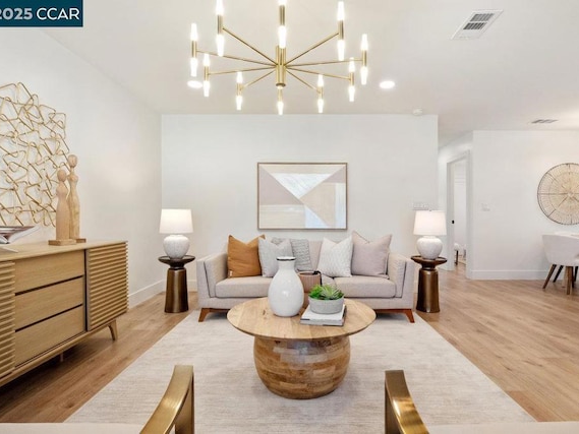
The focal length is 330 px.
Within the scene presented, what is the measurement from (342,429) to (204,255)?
3682 millimetres

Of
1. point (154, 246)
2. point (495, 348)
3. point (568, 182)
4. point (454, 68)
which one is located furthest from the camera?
point (568, 182)

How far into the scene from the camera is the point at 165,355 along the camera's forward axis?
2.62m

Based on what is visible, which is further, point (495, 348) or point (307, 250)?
point (307, 250)

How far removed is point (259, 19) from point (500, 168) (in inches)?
197

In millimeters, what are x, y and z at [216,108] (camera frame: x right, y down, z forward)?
(-1010, -1509, 4618)

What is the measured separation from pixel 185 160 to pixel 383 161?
9.57 ft

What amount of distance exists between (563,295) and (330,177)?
363cm

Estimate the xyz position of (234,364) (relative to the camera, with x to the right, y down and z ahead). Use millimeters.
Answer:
(-398, 1074, 2425)

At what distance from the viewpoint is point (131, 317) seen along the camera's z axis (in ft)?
11.9

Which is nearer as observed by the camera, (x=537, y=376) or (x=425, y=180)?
(x=537, y=376)

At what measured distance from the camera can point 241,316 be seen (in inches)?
84.3

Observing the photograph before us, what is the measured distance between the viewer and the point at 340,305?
2.11 metres

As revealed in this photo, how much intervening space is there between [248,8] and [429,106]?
298cm

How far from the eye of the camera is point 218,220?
194 inches

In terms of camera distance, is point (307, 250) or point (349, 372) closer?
point (349, 372)

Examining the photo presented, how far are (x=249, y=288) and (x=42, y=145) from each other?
219 cm

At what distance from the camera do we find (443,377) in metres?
2.18

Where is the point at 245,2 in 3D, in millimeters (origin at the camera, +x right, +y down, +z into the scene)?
(-303, -1496, 2316)

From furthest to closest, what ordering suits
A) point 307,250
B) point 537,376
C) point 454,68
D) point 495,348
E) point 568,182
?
1. point 568,182
2. point 307,250
3. point 454,68
4. point 495,348
5. point 537,376

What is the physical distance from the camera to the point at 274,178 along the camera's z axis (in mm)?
4850

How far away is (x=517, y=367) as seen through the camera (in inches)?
91.9

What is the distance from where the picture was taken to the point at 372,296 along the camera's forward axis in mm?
3426
